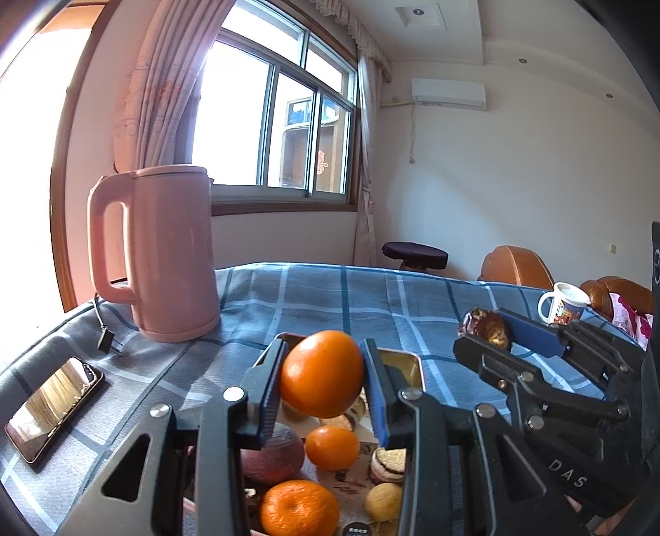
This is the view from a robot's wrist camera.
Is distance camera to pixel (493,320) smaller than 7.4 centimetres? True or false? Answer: false
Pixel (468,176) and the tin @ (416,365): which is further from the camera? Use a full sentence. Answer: Of pixel (468,176) and the tin @ (416,365), the more distant from the viewpoint is pixel (468,176).
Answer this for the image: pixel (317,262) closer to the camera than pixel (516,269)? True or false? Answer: false
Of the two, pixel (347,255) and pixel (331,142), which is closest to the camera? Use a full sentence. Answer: In this photo, of pixel (347,255) and pixel (331,142), the one closer to the camera is pixel (331,142).
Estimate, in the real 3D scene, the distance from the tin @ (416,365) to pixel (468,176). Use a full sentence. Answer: The vector from the tin @ (416,365) to pixel (468,176) has a length of 248 centimetres.
